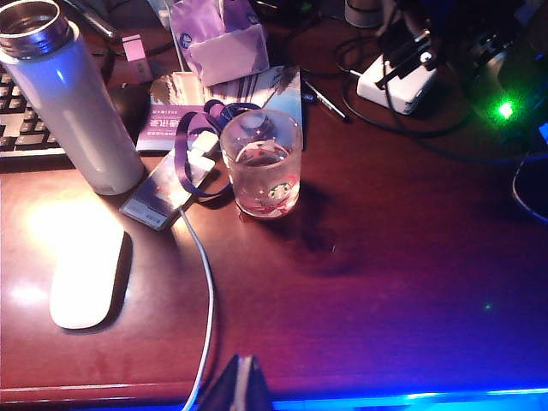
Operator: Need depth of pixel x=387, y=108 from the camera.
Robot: 51.5 centimetres.
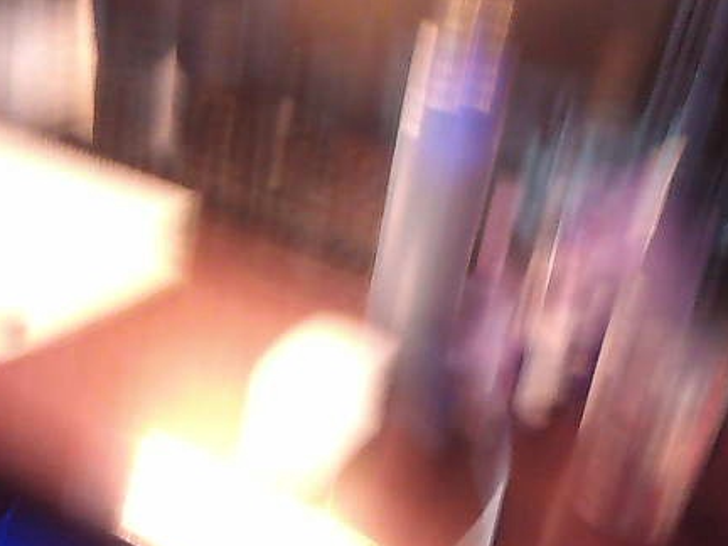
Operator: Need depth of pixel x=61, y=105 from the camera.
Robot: 93.2 centimetres.
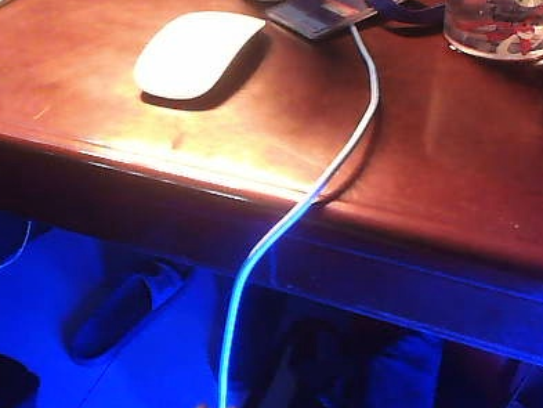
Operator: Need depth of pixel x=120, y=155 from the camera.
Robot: 33.0 centimetres.
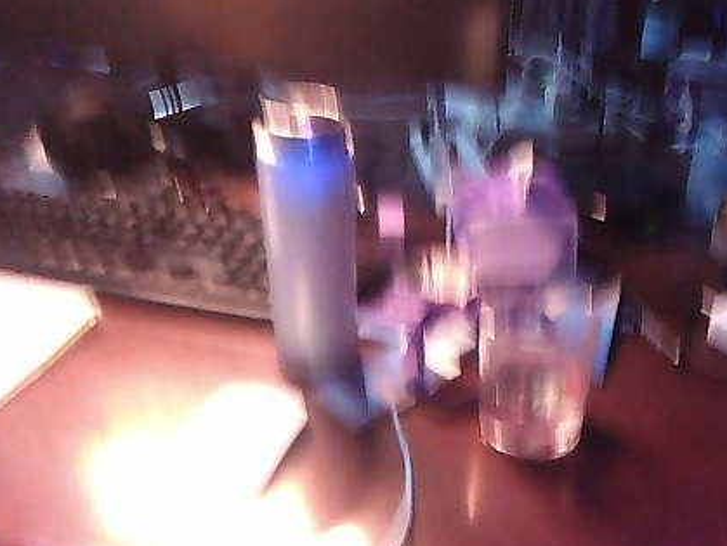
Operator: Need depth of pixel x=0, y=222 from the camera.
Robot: 78.7 centimetres.
